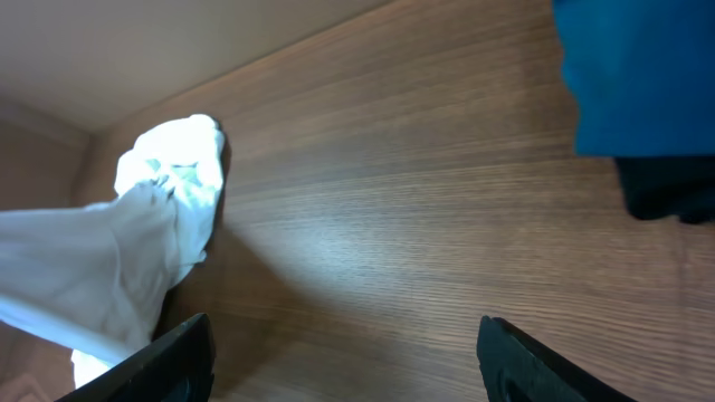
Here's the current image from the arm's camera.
1. If the hand keeps moving straight where it points, how far until the fingertips are level with the fabric at (x=95, y=258) (mm)?
221 mm
2. The gripper must shift which way to line up with the fabric at (x=95, y=258), left or right?
left
